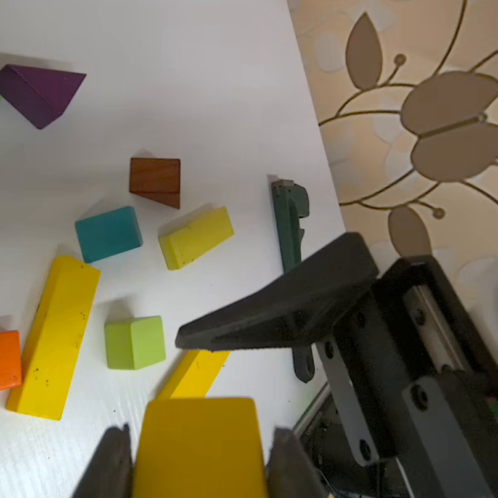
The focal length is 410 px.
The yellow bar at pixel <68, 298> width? The estimated width of the yellow bar at pixel <68, 298> is 32 mm.
